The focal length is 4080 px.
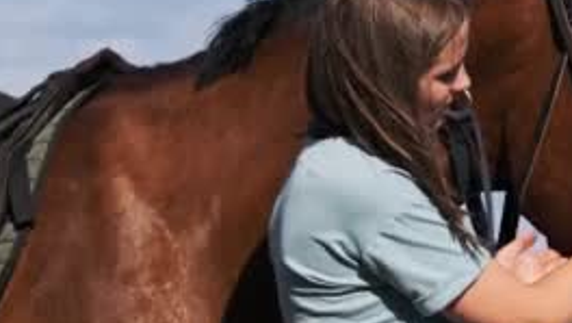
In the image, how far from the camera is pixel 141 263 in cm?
868

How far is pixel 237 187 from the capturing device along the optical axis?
8724mm

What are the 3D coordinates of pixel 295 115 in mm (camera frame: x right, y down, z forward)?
(21, -98, 8752)

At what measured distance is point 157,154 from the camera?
352 inches

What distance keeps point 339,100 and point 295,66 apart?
258cm

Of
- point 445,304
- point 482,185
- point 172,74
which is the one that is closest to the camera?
point 445,304

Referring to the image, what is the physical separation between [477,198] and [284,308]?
164 centimetres

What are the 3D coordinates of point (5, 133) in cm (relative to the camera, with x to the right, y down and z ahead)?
(-64, -6, 935)

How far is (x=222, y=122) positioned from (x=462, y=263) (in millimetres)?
2801

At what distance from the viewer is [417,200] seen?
20.3 ft

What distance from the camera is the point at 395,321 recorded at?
623 centimetres

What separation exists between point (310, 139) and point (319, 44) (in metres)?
0.28

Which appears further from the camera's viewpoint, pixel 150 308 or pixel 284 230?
pixel 150 308

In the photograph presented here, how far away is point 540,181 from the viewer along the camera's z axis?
8.49 m

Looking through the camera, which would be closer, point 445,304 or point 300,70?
point 445,304

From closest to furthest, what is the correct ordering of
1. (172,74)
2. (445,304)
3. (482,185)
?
(445,304) → (482,185) → (172,74)

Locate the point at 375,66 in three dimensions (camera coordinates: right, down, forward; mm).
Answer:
(137, -145, 6208)

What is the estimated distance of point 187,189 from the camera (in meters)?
8.79

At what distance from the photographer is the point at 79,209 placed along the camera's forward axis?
8931 millimetres

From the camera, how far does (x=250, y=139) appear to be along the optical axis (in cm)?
881

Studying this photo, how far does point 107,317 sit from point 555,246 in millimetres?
958

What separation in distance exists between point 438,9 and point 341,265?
42cm
